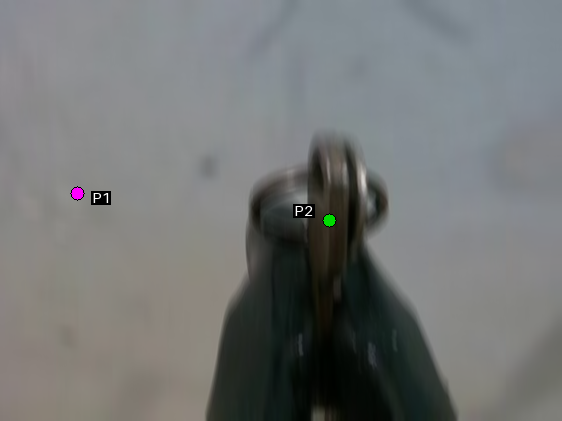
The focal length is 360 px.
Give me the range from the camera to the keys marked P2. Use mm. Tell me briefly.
Maybe 63mm.
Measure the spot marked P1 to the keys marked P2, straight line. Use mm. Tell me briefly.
About 217mm, straight-line.
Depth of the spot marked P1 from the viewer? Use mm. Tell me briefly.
229mm or so.
